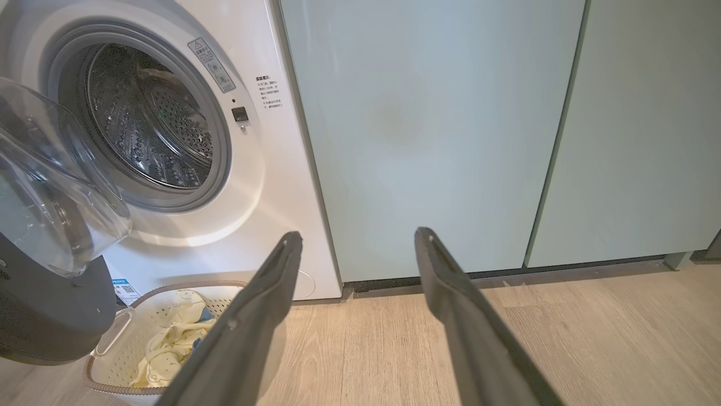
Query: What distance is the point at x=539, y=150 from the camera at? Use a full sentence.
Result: The image puts the point at x=539, y=150 at a depth of 46.8 centimeters.
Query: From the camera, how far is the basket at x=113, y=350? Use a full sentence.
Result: The camera sees the basket at x=113, y=350 at a depth of 50.8 centimeters.
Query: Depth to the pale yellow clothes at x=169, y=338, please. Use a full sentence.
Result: The depth at the pale yellow clothes at x=169, y=338 is 53.9 centimeters.
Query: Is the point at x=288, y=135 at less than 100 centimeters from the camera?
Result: Yes
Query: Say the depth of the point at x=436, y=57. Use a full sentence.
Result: From where the picture was taken, the point at x=436, y=57 is about 39.1 centimeters away.
